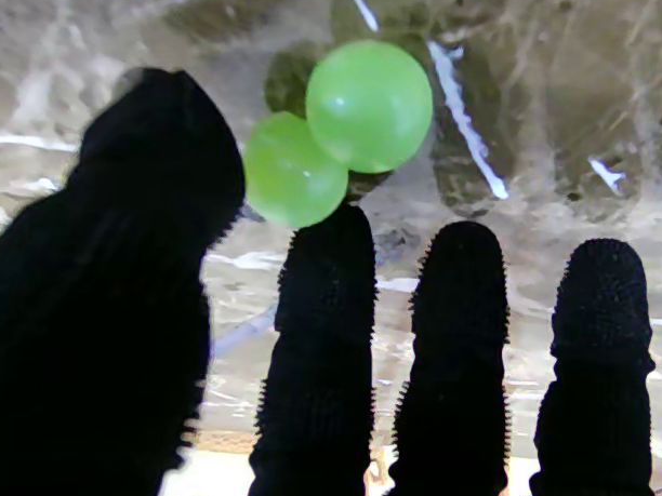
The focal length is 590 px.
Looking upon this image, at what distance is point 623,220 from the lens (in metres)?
0.12

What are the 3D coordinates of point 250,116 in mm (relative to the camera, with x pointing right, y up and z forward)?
(-15, 24, 116)

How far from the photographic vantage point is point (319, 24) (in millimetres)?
95

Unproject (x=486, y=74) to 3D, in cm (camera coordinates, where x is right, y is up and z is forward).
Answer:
(2.5, 2.8, 9.6)

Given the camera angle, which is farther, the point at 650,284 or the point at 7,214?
the point at 7,214

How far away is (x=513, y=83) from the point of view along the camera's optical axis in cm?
9.7

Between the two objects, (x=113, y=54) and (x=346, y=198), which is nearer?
(x=113, y=54)

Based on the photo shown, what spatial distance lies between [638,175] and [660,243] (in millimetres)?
27

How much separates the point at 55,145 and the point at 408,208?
0.08m

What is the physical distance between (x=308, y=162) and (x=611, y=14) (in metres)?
0.05

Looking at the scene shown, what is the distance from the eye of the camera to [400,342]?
20.8cm

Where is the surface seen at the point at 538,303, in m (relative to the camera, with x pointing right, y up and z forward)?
(0.060, -0.016, 0.165)

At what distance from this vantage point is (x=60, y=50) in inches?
4.36

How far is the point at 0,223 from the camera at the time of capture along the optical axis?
175 millimetres

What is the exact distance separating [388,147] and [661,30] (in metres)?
0.04

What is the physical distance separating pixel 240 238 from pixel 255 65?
0.216 ft

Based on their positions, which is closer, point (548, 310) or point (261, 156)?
point (261, 156)

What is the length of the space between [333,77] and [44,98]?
6.5cm

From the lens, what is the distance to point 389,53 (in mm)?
88

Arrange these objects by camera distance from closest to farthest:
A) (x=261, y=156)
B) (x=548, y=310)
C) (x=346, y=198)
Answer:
1. (x=261, y=156)
2. (x=346, y=198)
3. (x=548, y=310)

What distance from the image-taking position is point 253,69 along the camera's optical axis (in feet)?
0.35

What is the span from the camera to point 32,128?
13.3 cm

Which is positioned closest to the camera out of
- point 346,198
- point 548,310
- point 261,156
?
point 261,156
